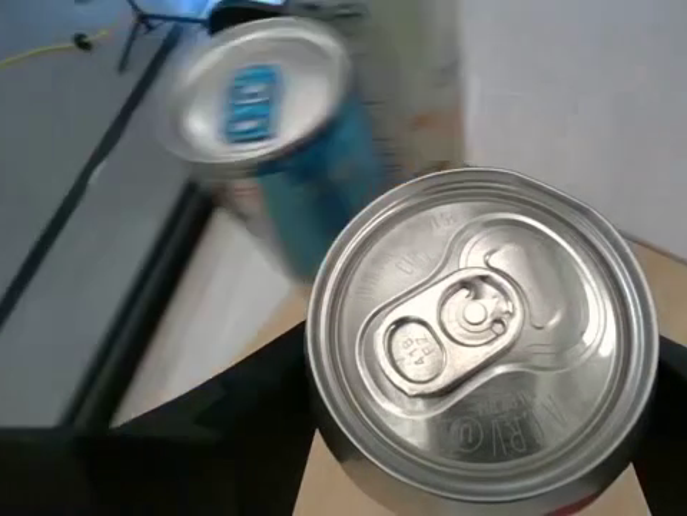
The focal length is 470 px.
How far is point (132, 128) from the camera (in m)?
1.646
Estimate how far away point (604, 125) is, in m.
0.316
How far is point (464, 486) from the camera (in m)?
0.071
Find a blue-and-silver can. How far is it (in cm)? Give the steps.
Location: (266, 123)
Opposite edges: (218, 198), (351, 63)
Span in the image = √((351 - 218)² + (198 - 63)²) = 190 px
Physical span ≈ 5.1 cm
Distance = focal length × physical span / span in the image = 470 × 5.1 / 190 = 12.6 cm
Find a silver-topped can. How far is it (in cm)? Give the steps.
Location: (483, 346)
Opposite edges: (308, 341), (657, 341)
Span in the image = 657 - 308 = 349 px
Physical span ≈ 6.0 cm
Distance = focal length × physical span / span in the image = 470 × 6.0 / 349 = 8.1 cm
